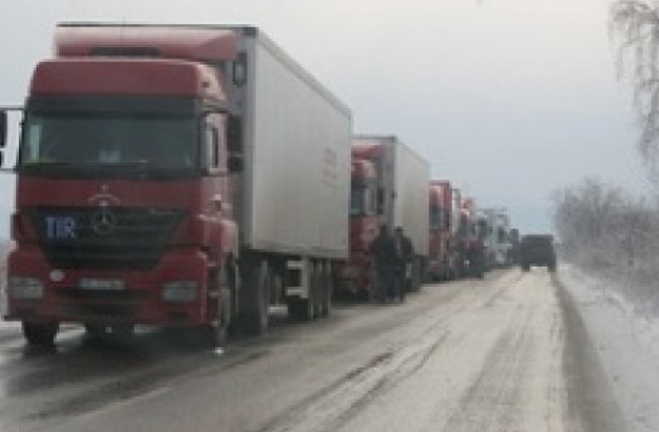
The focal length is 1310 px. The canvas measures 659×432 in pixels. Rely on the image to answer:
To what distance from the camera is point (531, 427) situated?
10548mm

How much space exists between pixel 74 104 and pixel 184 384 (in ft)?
13.8

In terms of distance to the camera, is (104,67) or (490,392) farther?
(104,67)

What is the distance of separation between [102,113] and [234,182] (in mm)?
2640

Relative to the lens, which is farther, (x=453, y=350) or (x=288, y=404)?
(x=453, y=350)

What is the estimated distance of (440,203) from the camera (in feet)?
154

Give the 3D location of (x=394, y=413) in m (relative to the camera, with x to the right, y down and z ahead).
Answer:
(0.56, 1.69, 11.18)

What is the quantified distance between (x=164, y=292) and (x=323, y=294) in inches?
394

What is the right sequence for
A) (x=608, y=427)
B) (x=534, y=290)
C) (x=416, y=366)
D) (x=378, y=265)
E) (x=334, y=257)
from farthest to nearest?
(x=534, y=290) > (x=378, y=265) > (x=334, y=257) > (x=416, y=366) > (x=608, y=427)

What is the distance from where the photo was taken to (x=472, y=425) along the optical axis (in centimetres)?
1057

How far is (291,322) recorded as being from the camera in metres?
23.2

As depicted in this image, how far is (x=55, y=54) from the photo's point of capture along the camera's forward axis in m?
16.9

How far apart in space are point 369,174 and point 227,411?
867 inches

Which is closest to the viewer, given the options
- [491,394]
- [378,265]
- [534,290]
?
[491,394]

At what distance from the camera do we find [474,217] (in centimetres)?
6349

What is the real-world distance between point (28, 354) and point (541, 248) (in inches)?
2585

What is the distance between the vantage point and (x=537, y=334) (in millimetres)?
21106

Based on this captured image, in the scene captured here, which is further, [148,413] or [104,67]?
[104,67]

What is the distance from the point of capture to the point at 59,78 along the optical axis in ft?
51.2

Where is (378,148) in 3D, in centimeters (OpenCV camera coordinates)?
(130, -178, 3465)

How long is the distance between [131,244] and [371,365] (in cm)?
312

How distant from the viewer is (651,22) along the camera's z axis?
3687 centimetres

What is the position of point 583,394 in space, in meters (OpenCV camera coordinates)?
(2.49, 1.76, 12.85)
